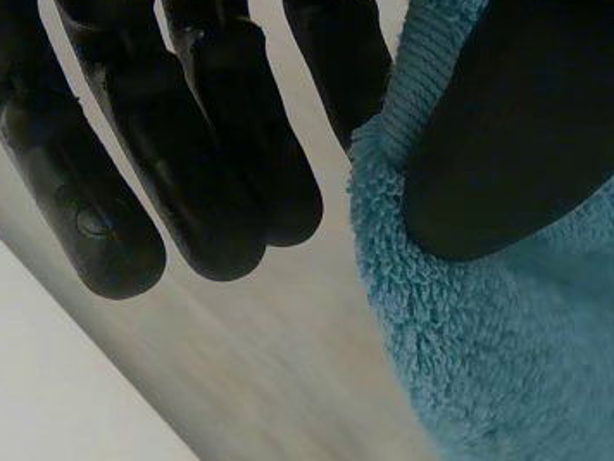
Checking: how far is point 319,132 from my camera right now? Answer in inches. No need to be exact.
25 inches.
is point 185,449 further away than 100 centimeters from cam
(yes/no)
No
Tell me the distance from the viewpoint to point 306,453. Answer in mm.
596 millimeters.
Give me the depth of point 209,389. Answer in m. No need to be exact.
Around 0.63 meters.
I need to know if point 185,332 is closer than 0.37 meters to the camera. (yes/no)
No
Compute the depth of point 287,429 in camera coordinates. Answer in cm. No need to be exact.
It's about 60 centimeters away.
